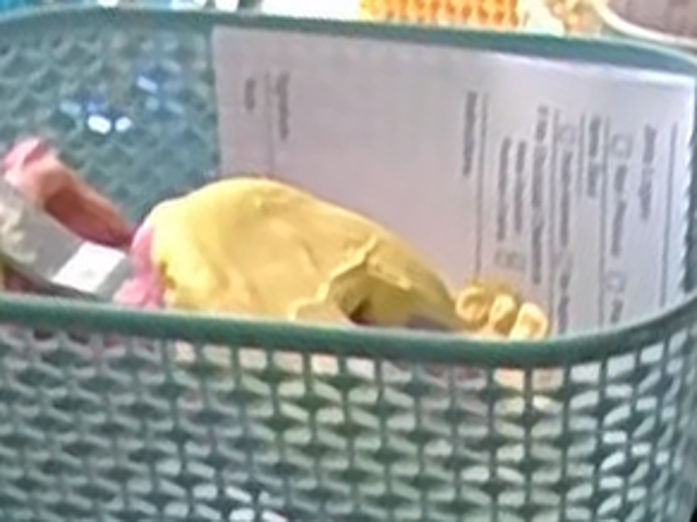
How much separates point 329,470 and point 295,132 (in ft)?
0.39

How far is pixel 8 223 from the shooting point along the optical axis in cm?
34.1

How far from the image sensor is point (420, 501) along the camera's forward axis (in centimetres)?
29.0

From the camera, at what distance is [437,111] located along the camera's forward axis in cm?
38.1

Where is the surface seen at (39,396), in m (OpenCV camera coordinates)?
(-0.049, 0.022, 0.298)

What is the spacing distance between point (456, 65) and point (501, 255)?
41 millimetres

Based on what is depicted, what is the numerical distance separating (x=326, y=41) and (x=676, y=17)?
0.13m

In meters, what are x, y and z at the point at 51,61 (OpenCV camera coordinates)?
(-0.061, -0.042, 0.393)

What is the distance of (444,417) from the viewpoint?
279mm

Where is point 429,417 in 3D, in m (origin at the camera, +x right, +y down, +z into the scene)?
(0.012, 0.024, 0.280)

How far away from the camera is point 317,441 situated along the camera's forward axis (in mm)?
288

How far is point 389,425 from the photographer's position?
0.28 metres

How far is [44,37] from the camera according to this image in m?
0.39

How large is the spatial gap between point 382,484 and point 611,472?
0.120 ft

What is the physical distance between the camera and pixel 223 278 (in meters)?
0.31

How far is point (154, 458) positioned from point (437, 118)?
11.4 cm

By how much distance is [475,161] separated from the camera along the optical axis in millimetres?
380
